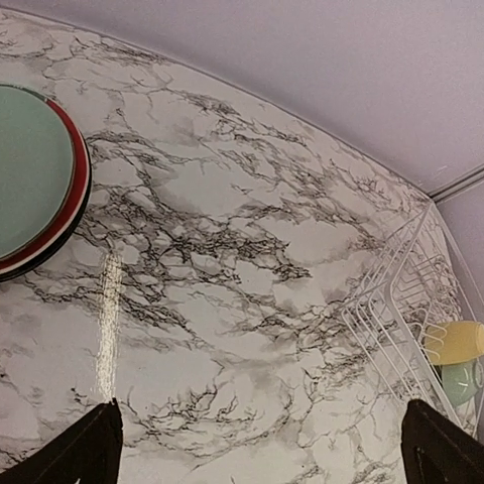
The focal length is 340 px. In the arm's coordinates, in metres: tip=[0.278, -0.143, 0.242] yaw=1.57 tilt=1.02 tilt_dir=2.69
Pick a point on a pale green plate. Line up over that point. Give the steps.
Pale green plate: pixel (1, 153)
Going straight down, the gripper lands at: (110, 402)
Offset right in the image: about -0.152 m
Offset up in the image: about 0.201 m
Image right, in the arm's axes = (cos(yaw), sin(yaw)) = (cos(1.57), sin(1.57)) = (0.001, 1.000)
Image up, in the arm's axes = (-sin(yaw), cos(yaw)) = (-1.000, 0.001)
Move = offset right * image right + offset up * image up = -0.152 * (0.001, 1.000) + 0.201 * (-1.000, 0.001) = (-0.201, -0.152) m
New position = tip + move = (0.278, -0.143) + (-0.201, -0.152) = (0.077, -0.295) m
Distance to move = sqrt((-0.201)^2 + (-0.152)^2) = 0.252 m
Lined up already (within 0.02 m)? 0.252 >= 0.02, so no
